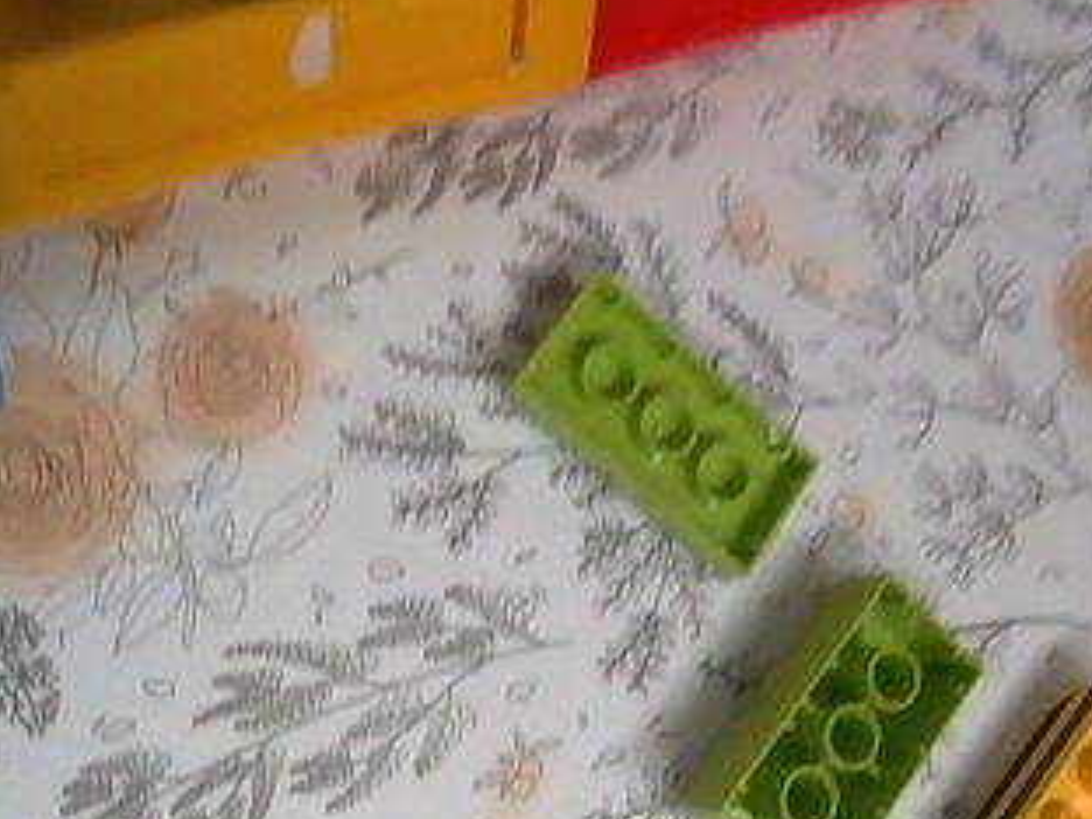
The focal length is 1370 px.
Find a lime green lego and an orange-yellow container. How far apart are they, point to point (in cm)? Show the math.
Lime green lego: pixel (827, 740), depth ≈ 27.5 cm
Orange-yellow container: pixel (127, 82), depth ≈ 22.0 cm
Offset across the image ≈ 17.0 cm
Depth offset = 27.5 − 22.0 = 5.5 cm
Total distance = √(offset across the image² + depth offset²) = √(17.0² + 5.5²) = 17.9 cm
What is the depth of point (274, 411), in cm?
26.4
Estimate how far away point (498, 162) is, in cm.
28.8
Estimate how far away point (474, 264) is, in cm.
28.3
